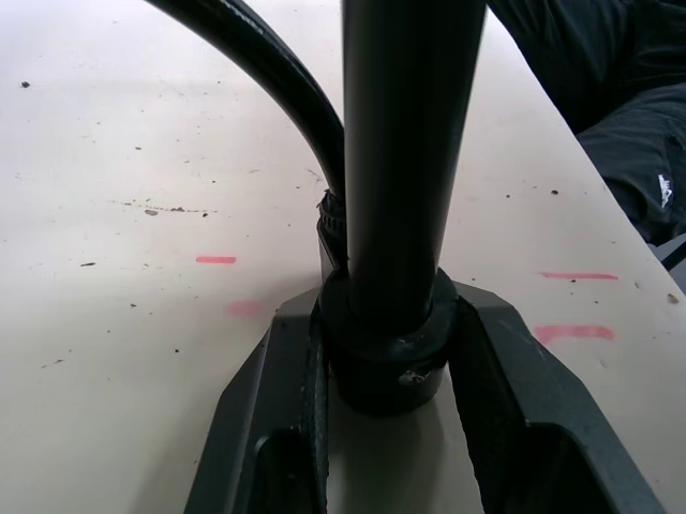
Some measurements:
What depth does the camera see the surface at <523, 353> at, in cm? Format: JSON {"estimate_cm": 6.6}
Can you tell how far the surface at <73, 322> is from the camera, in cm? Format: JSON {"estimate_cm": 10.8}
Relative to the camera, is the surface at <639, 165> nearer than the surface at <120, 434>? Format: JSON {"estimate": false}
